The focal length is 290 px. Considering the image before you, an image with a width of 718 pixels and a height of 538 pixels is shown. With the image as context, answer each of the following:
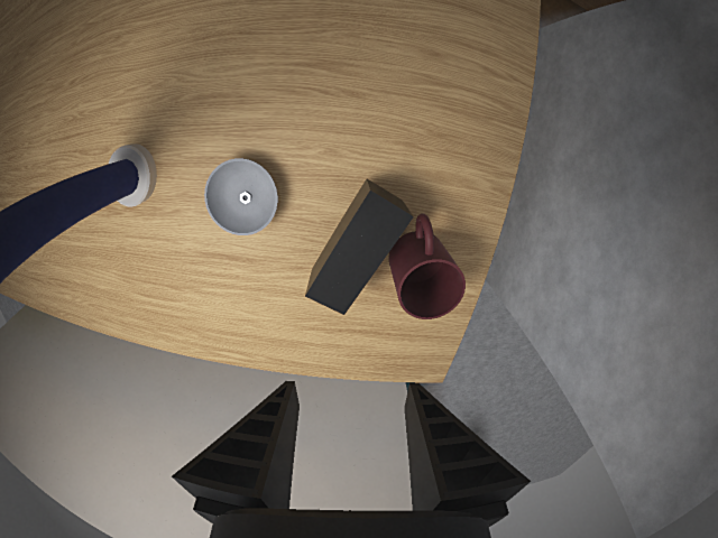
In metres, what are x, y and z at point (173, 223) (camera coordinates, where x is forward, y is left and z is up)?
(0.354, 0.267, 0.065)

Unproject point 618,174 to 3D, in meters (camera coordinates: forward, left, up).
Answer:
(0.395, -0.523, 0.191)

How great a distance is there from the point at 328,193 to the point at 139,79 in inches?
12.70

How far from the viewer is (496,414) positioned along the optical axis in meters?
2.152

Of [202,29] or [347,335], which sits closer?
[202,29]

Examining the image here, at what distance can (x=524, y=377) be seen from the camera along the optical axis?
6.333ft

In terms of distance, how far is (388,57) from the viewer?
0.886 feet

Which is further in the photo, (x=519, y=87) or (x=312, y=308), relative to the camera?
(x=312, y=308)

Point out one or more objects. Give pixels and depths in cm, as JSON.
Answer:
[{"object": "block", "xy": [357, 247], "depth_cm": 30.4}, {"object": "bowl", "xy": [230, 192], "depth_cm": 33.5}, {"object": "mug", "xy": [429, 280], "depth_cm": 39.6}]

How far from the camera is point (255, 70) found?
0.886 ft

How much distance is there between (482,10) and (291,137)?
0.296 meters

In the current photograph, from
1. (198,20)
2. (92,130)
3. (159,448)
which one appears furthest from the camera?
(159,448)

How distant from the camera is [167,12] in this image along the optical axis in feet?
0.698

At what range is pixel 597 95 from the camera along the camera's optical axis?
415mm

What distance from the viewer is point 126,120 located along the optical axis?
277 mm

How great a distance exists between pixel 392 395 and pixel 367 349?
1.225ft

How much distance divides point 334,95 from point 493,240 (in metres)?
0.283

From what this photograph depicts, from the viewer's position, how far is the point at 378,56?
10.61 inches
